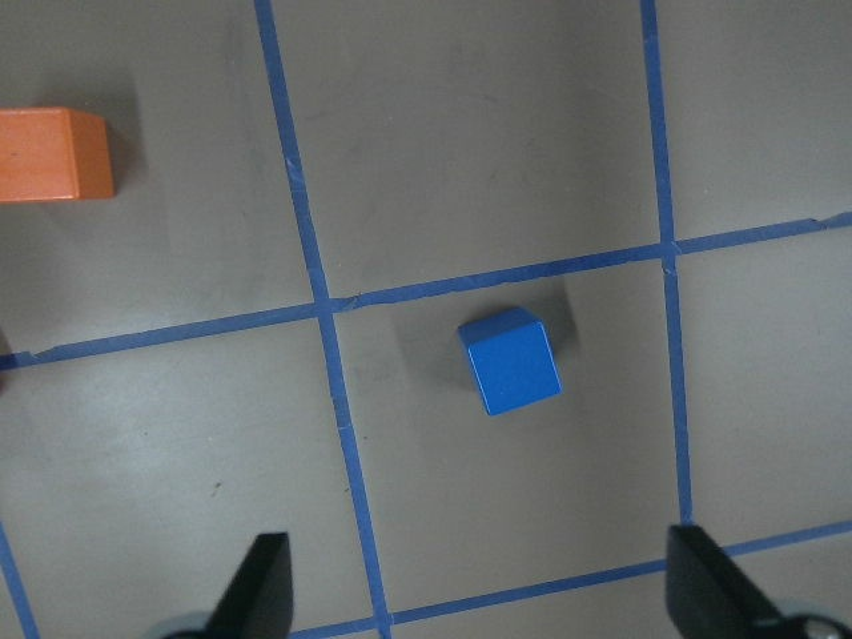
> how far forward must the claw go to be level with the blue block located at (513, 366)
About 0.218 metres, forward only.
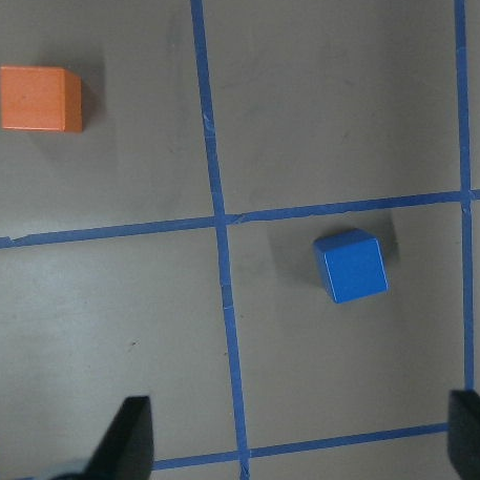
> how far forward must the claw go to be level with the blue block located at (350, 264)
About 0.259 metres, forward only.
